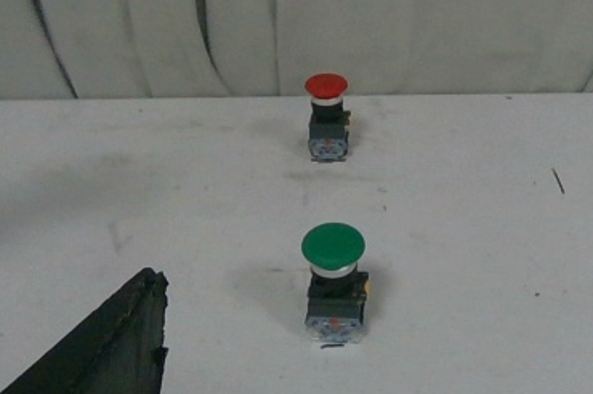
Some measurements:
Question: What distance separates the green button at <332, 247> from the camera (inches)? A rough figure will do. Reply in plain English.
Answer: Close to 15 inches.

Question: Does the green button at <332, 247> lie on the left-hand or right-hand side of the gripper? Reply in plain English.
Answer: The answer is left.

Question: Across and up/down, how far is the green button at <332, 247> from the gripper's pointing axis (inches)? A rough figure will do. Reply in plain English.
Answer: It's 1 inch left and 7 inches down in the gripper's frame.

